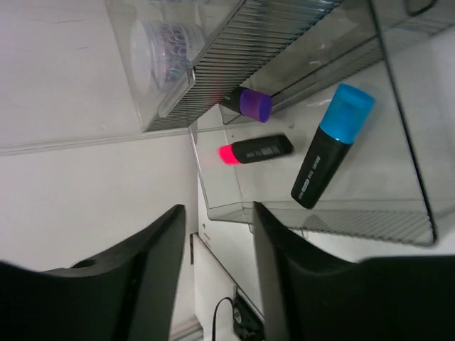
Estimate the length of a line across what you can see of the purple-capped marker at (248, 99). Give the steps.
Physical size ≈ 2.6 cm
Endpoints: (242, 115), (252, 90)
Apparent size = sqrt((252 - 242)^2 + (115 - 90)^2) = 27 px
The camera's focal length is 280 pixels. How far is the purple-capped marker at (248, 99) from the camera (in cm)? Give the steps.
Depth = focal length * physical size / apparent size = 280 * 2.6 / 27 = 27.0 cm
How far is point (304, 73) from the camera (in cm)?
26.7
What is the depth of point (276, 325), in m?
0.072
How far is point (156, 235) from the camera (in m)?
0.097
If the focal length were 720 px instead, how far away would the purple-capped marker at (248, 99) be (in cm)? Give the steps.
Depth = focal length * physical size / apparent size = 720 * 2.6 / 27 = 69.3 cm
